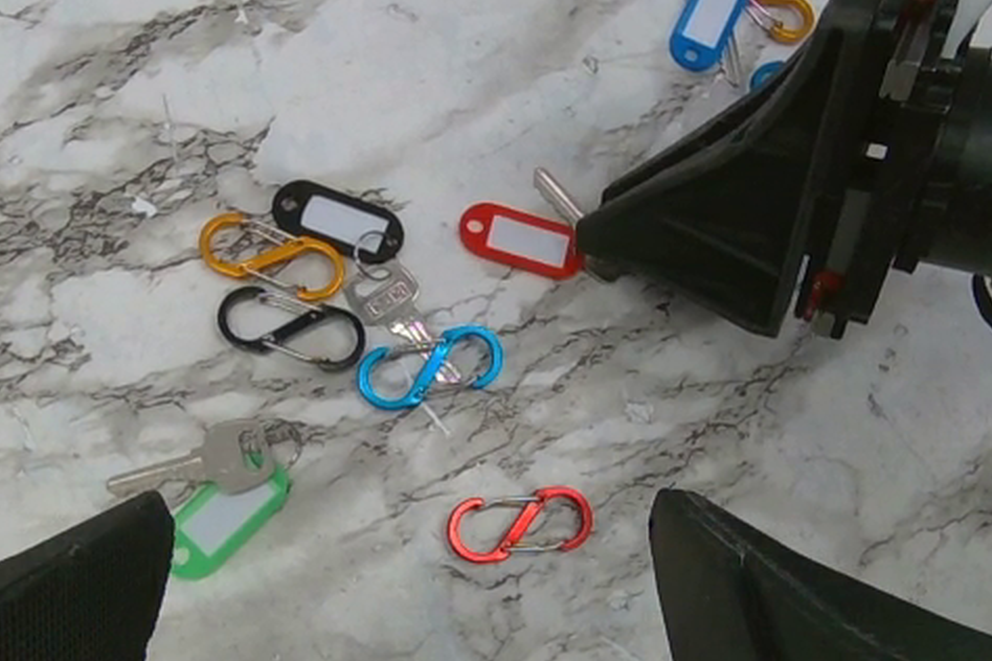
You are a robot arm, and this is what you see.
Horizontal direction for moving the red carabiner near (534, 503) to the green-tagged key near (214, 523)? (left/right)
left
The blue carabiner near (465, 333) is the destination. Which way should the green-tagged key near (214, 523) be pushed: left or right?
right
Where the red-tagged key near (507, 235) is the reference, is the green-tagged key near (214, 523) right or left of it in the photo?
left
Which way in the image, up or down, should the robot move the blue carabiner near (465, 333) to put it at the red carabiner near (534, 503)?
down
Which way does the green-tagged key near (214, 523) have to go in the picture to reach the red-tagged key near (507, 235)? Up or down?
up
